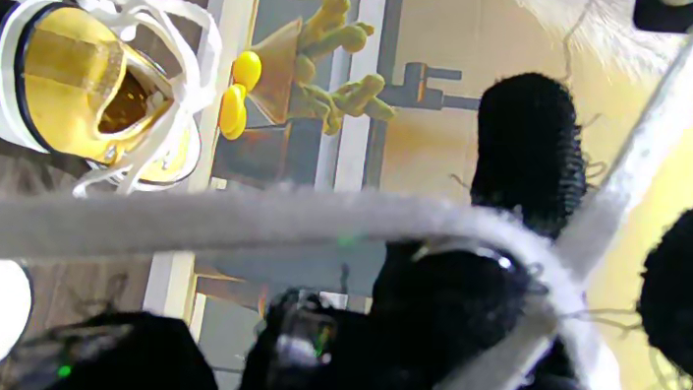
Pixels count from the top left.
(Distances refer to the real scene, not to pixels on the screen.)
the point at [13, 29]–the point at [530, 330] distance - 8 inches.
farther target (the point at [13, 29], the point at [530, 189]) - The point at [13, 29].
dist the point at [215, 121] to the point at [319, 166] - 5 inches.
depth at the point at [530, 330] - 3 inches.
